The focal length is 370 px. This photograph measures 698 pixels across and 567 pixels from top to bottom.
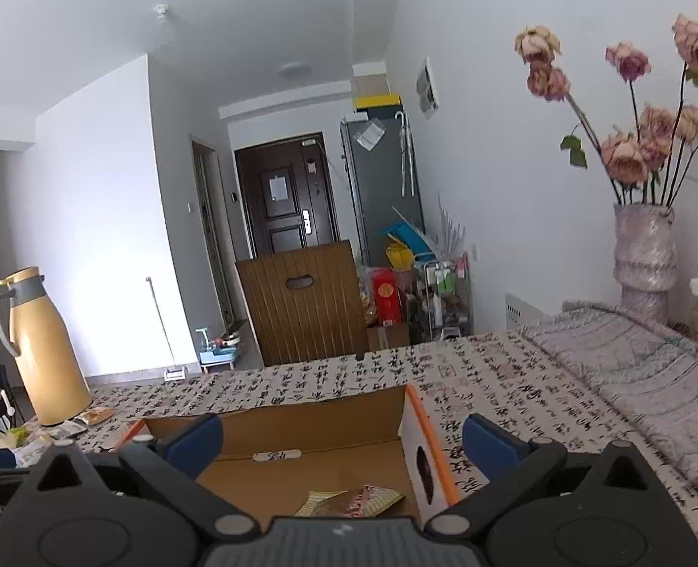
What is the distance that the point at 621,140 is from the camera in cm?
37.7

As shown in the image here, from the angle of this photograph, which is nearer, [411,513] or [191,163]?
[411,513]

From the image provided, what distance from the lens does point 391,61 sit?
116.66 inches

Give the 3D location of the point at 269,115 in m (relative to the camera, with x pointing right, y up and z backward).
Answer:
(-1.017, 2.222, -4.398)

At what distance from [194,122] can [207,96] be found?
564mm

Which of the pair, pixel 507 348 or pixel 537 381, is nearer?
pixel 537 381

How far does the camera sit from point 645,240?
0.469m

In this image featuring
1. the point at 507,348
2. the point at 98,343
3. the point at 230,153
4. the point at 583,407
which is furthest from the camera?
the point at 230,153

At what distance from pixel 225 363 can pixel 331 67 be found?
3271 mm

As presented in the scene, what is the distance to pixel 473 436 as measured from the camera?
10.9cm

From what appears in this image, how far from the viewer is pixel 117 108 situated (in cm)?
234.5

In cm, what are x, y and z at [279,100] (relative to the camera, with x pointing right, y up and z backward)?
(-84.4, 231.9, -416.1)

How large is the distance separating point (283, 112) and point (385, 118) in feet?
6.747

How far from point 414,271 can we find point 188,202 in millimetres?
2105

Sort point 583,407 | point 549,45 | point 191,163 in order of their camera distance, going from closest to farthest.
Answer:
point 583,407 < point 549,45 < point 191,163

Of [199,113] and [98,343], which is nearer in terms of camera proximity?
[98,343]

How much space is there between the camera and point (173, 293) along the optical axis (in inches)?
104.70

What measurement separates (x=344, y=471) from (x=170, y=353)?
9.259 ft

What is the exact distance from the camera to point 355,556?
44 millimetres

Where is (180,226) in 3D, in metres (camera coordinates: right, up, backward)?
(-1.407, 0.508, -2.854)

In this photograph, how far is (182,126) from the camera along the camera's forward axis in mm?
3018

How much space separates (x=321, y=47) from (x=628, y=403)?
3.705m

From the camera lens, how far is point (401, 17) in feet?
7.249
